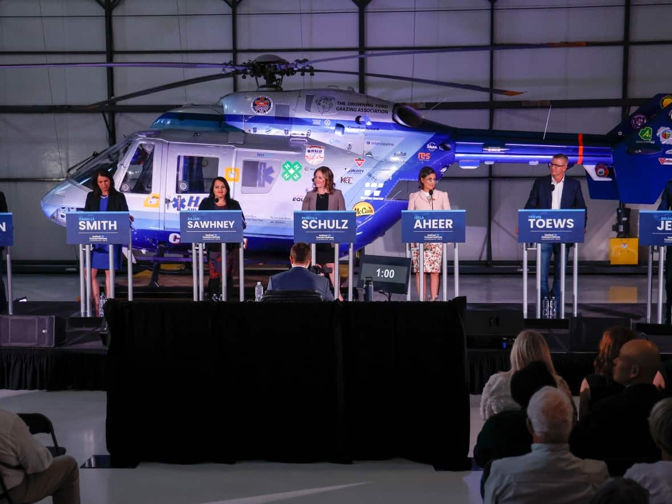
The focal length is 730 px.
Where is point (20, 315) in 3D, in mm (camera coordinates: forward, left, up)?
(6980, 3005, -608)

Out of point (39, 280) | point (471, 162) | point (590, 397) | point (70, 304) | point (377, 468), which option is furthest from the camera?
point (39, 280)

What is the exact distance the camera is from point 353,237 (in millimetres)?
7777

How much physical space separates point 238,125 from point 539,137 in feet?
15.1

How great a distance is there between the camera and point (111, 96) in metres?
16.6

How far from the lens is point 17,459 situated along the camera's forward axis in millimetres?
3355

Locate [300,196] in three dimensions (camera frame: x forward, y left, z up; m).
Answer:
(11.12, 0.54, 0.85)

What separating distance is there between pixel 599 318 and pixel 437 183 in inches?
389

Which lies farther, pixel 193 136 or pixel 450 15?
pixel 450 15

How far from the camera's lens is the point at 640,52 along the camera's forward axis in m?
16.1

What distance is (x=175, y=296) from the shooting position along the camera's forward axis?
880 centimetres

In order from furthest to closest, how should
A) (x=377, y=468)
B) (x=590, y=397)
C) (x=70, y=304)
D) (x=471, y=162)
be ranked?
(x=471, y=162) → (x=70, y=304) → (x=377, y=468) → (x=590, y=397)

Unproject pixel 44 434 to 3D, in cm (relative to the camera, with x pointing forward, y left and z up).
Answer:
(597, 237, -149)

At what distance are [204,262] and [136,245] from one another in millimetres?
1944

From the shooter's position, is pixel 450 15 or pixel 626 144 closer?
pixel 626 144

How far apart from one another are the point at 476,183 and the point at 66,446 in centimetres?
1242

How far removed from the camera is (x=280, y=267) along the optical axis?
12.2 metres

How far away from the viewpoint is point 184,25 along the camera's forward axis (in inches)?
652

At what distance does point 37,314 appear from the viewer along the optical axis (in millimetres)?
8844

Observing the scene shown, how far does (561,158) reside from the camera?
825cm

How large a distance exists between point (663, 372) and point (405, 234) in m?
3.57

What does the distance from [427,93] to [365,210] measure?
633cm

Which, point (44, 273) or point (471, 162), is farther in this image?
point (44, 273)
